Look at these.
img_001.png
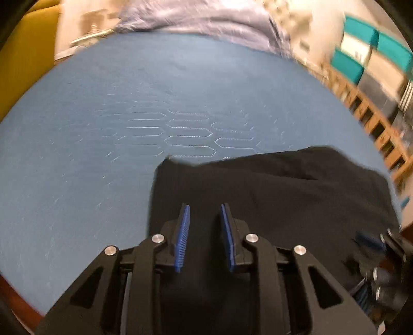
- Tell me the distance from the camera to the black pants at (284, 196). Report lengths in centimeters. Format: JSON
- {"estimate_cm": 15.9}
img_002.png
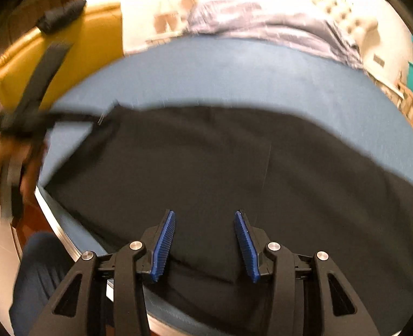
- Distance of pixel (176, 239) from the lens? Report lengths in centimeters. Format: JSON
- {"estimate_cm": 13.1}
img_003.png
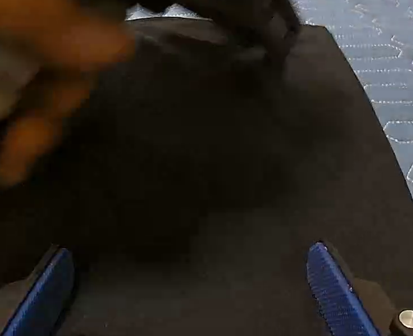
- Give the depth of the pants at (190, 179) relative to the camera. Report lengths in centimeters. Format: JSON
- {"estimate_cm": 14.3}
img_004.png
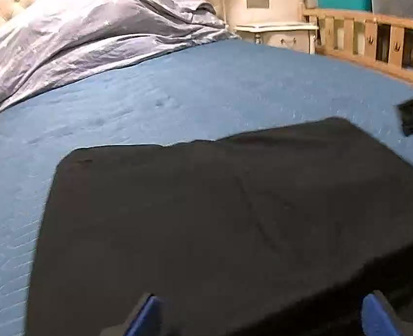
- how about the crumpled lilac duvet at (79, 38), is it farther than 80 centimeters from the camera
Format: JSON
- {"estimate": true}
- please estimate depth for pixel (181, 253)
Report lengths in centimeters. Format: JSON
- {"estimate_cm": 17.3}
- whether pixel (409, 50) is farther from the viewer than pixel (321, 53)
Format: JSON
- {"estimate": false}
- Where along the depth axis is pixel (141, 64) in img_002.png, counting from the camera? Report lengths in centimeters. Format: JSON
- {"estimate_cm": 56.6}
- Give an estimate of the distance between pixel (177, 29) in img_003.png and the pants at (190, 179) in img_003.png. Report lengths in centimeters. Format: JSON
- {"estimate_cm": 12.5}
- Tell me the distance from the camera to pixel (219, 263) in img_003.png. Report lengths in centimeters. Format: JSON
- {"estimate_cm": 11.9}
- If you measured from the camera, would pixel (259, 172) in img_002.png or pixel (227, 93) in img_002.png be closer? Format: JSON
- {"estimate": "pixel (259, 172) in img_002.png"}
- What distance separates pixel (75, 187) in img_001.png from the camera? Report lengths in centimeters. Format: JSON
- {"estimate_cm": 13.5}
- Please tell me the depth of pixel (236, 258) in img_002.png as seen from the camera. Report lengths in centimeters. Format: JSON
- {"estimate_cm": 11.7}
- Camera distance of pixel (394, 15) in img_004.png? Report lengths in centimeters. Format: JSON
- {"estimate_cm": 127.4}
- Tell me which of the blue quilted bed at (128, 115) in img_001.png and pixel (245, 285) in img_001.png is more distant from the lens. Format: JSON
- {"estimate": "blue quilted bed at (128, 115) in img_001.png"}
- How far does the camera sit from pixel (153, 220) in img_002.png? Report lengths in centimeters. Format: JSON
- {"estimate_cm": 14.3}
